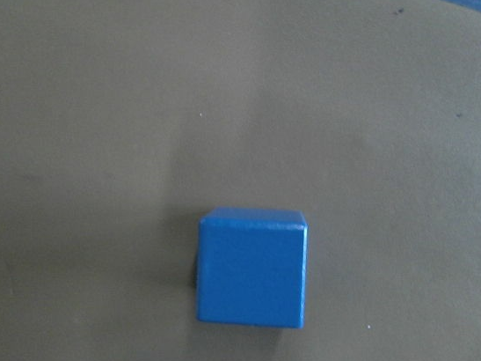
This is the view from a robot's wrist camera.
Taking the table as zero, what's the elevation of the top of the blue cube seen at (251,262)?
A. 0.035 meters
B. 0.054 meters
B.
